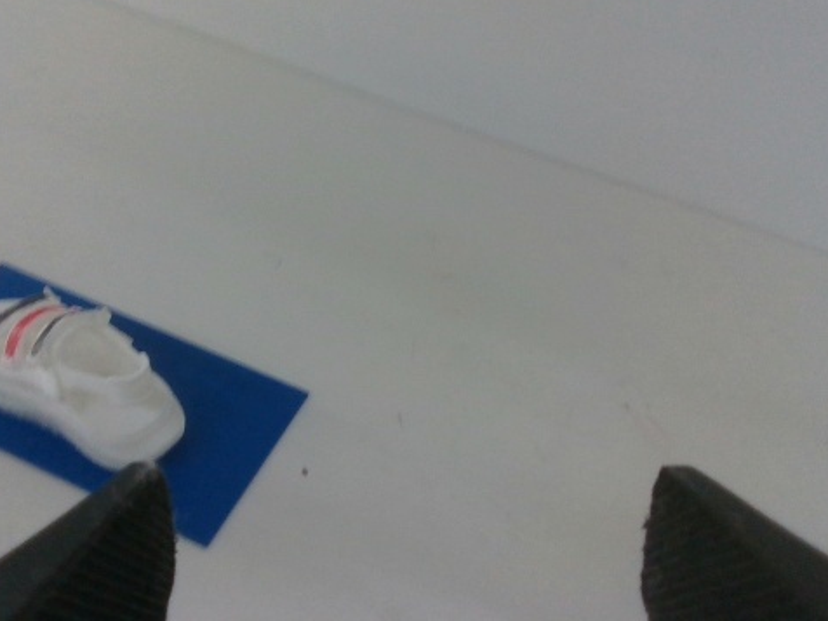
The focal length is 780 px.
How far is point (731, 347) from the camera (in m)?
0.485
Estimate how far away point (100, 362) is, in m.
0.369
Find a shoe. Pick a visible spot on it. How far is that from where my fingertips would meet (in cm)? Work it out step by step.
Where the fingertips would meet: pixel (407, 524), depth ≈ 11.9 cm
Shoe: pixel (54, 367), depth ≈ 35.3 cm
Ahead = object depth - fingertip depth = 35.3 - 11.9 = 23.4 cm
Right of the fingertips ≈ -14.3 cm
Down from the fingertips ≈ -0.7 cm
Straight-line distance = sqrt(ahead^2 + right^2 + down^2) = sqrt(23.4^2 + (-14.3)^2 + (-0.7)^2) = 27.4 cm
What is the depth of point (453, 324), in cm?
46.8
